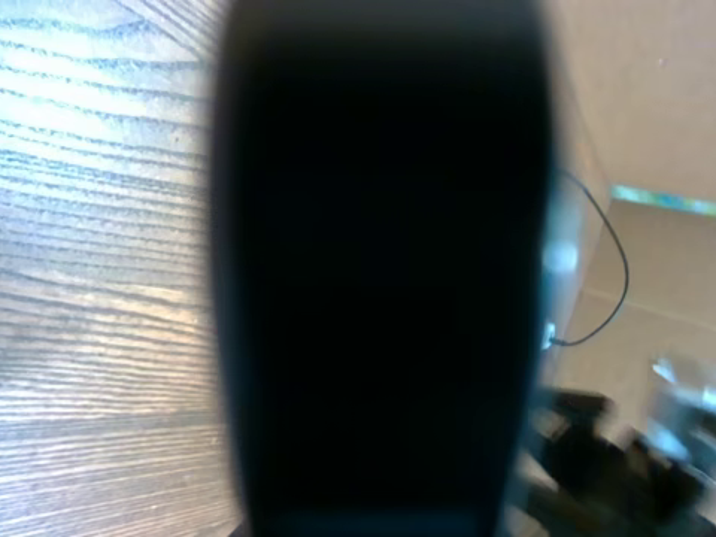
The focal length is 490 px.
Please tell me the depth of the spot at pixel (x=582, y=321) as seen from the camera. Round it. Write numbers in words. Answer: one hundred six centimetres
quick q: the spot at pixel (x=657, y=228) under 50 centimetres from the cam? Answer: no
For the spot at pixel (x=612, y=240) and the spot at pixel (x=85, y=214), how much farther from the camera is the first? Round it. Write numbers in words. Answer: eighty-four centimetres
the spot at pixel (x=166, y=372) further from lens than the spot at pixel (x=35, y=476) Answer: yes
i need the depth for the spot at pixel (x=166, y=318)
Round it. Write numbers in words. Answer: twenty-seven centimetres
Calculate the distance from the spot at pixel (x=166, y=318) to the spot at pixel (x=166, y=372). Round it. Write numbers in words. Answer: three centimetres
Report the point-to-point distance between the spot at pixel (x=582, y=321) and the spot at pixel (x=657, y=228). Round it. Write numbers in words. Answer: twenty-five centimetres
